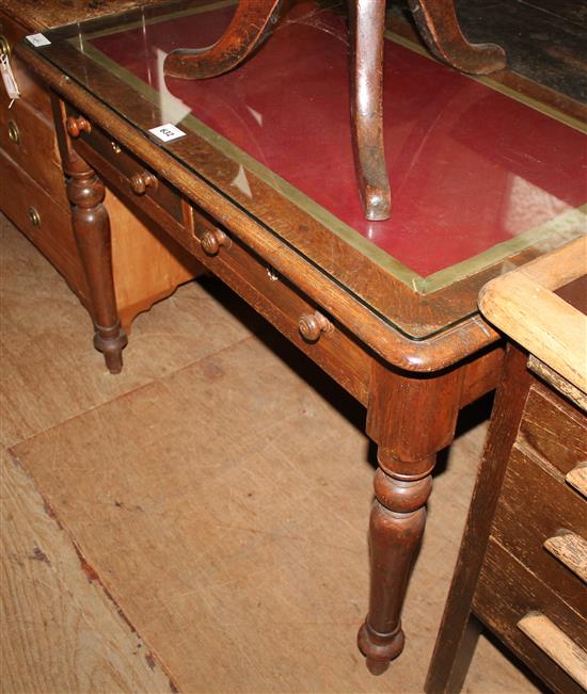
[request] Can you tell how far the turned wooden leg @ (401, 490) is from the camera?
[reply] approx. 2.88 m
